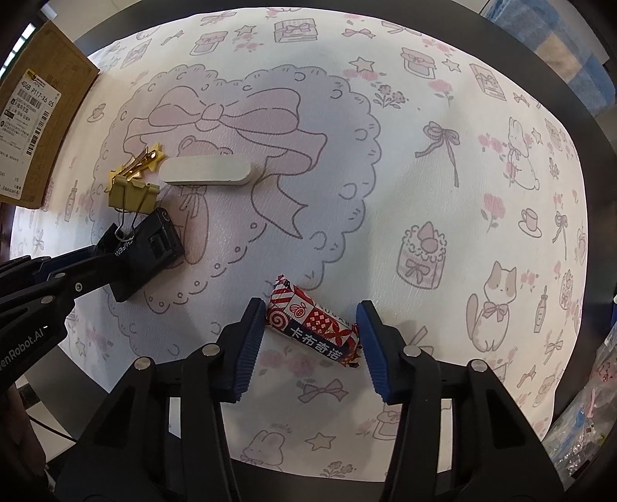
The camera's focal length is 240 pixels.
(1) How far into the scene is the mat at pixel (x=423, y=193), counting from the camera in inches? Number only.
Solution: 5.5
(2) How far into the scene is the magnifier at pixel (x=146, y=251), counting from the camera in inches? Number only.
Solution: 5.3
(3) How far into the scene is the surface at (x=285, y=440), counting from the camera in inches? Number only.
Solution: 5.3
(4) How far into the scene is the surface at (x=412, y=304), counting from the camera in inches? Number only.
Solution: 5.4
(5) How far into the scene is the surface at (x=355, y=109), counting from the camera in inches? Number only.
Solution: 5.7
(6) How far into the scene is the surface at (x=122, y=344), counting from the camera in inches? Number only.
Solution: 5.7
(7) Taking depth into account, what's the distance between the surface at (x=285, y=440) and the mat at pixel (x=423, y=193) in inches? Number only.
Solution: 8.1
